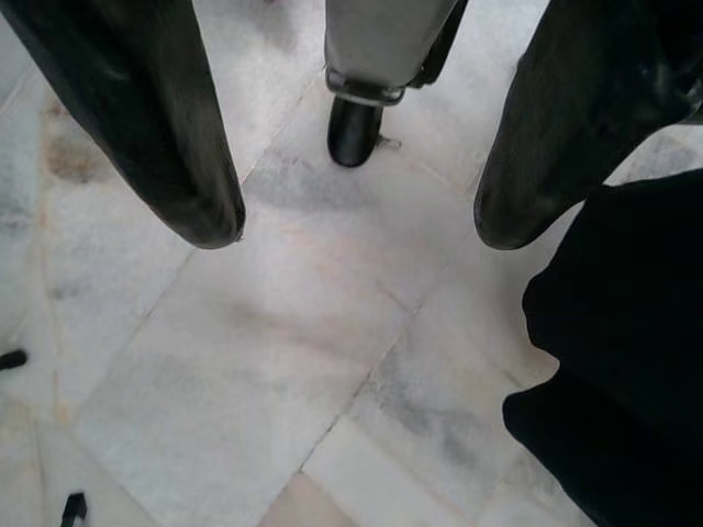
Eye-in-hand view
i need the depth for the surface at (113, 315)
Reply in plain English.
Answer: The depth is 65.1 centimeters.
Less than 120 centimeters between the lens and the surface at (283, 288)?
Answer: yes
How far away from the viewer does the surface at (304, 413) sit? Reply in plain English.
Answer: Close to 68.0 centimeters.
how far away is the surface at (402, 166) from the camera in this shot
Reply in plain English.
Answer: Somewhere near 64.8 centimeters.
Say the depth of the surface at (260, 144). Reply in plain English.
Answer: 63.4 centimeters from the camera.
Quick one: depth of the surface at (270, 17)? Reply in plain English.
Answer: Its depth is about 61.5 centimeters.
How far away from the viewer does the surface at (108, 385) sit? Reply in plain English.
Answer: The surface at (108, 385) sits about 66.2 centimeters away.
